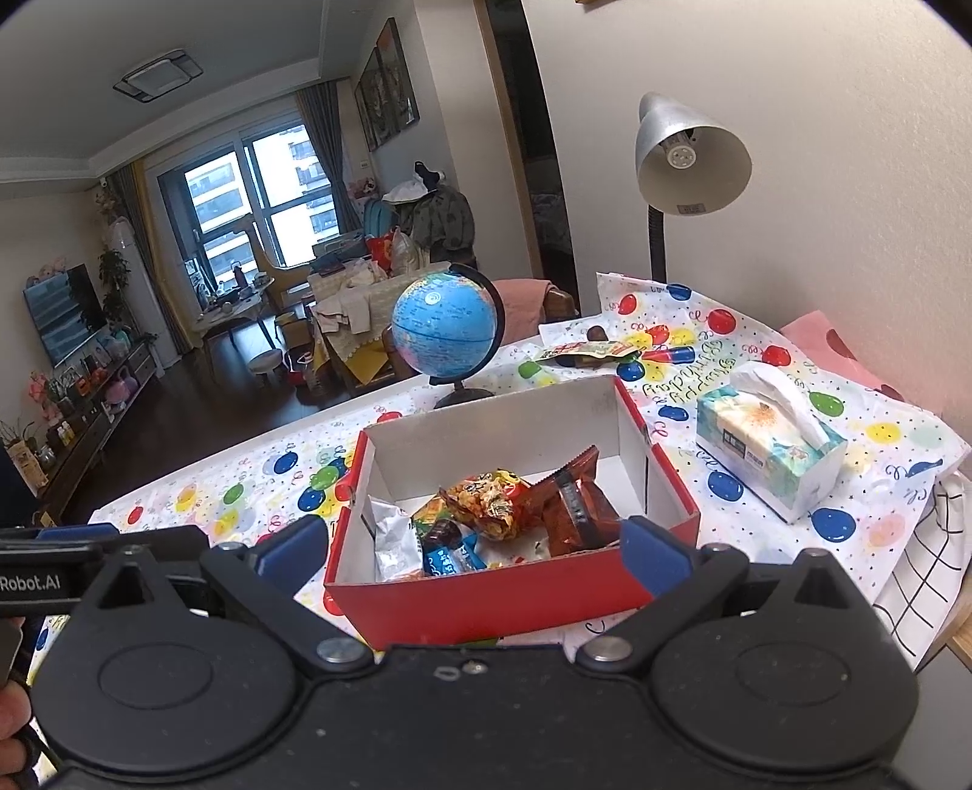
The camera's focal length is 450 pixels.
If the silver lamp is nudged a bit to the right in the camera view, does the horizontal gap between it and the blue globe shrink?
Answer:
no
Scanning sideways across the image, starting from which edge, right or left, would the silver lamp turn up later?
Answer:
left
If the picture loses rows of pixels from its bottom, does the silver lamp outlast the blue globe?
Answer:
yes
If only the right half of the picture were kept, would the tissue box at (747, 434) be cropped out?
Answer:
no
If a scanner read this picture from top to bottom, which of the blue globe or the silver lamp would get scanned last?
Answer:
the blue globe
